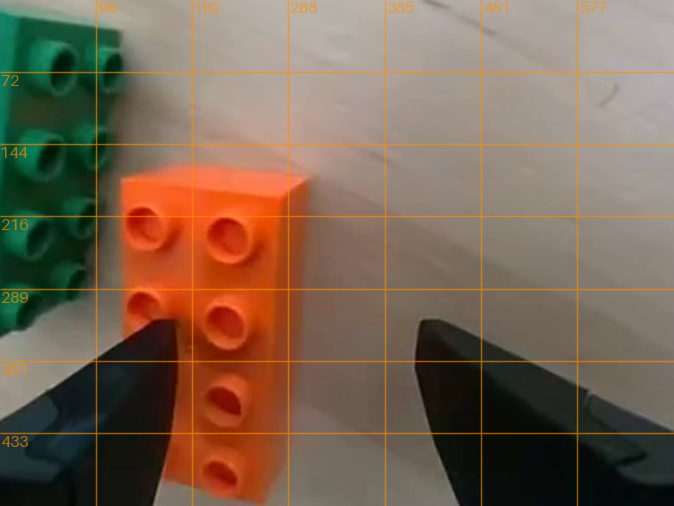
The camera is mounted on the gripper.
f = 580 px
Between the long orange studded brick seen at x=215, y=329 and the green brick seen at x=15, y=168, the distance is 4.6cm.
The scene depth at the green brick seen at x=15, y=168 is 9.6cm.
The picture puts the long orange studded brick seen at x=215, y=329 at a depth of 10.1cm.
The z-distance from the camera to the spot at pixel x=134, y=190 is 9.8cm.
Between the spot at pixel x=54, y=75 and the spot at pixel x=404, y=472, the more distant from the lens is the spot at pixel x=404, y=472.
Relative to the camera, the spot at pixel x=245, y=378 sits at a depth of 10.4cm.
